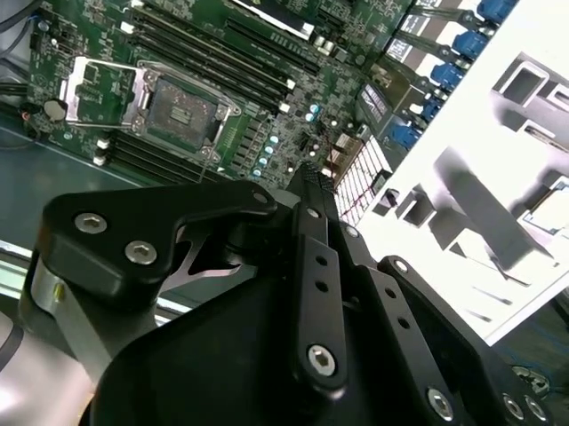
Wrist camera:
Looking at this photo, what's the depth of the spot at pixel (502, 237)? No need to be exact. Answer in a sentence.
The spot at pixel (502, 237) sits about 299 mm away.

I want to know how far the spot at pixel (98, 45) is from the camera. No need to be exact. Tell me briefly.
Close to 315 mm.

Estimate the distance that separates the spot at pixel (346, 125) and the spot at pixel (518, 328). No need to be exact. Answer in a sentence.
My estimate is 1866 mm.

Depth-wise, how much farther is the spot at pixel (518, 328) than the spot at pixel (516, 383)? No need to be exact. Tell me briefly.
1622 mm more distance.

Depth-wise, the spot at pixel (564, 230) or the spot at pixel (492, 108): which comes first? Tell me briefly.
Going with the spot at pixel (492, 108).

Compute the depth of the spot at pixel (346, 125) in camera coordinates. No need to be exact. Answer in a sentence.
I'd say 343 mm.

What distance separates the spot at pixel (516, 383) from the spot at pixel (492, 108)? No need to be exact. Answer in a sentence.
It's about 335 mm.

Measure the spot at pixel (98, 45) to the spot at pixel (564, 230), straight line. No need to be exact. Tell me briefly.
Approximately 547 mm.

